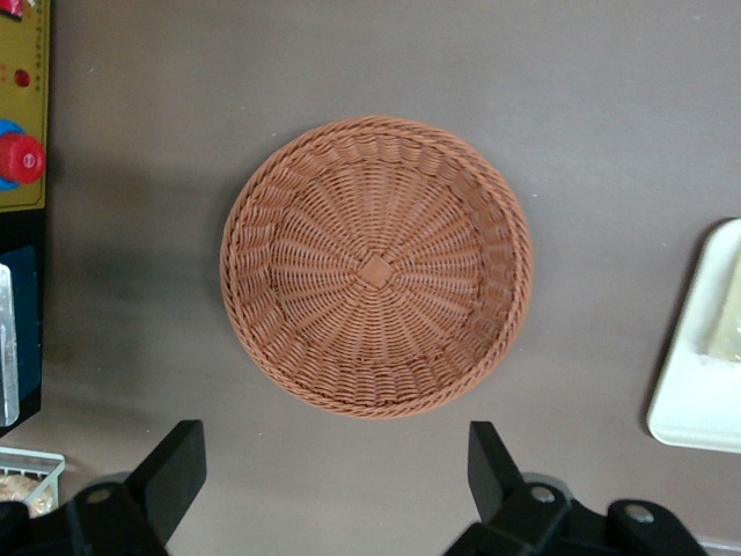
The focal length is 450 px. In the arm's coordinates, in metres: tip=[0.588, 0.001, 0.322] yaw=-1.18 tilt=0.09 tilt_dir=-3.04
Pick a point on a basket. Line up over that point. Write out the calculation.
Basket: at (376, 266)
Where the gripper would land: (367, 261)
Offset right in the picture ≈ 0.010 m
Offset up in the picture ≈ -0.005 m
Picture right, in the arm's axes = (cos(yaw), sin(yaw)) = (cos(-1.18), sin(-1.18)) = (0.381, -0.925)
Picture up, in the arm's axes = (-sin(yaw), cos(yaw)) = (0.925, 0.381)
Move = offset right × picture right + offset up × picture up = 0.010 × (0.381, -0.925) + (-0.005) × (0.925, 0.381) = (-0.001, -0.011) m
Goal = tip + move = (0.588, 0.001) + (-0.001, -0.011) = (0.587, -0.010) m
Length of the move = √((-0.001)² + (-0.011)²) = 0.011 m
Lined up before the move (within 0.02 m)? 0.011 < 0.02, so yes
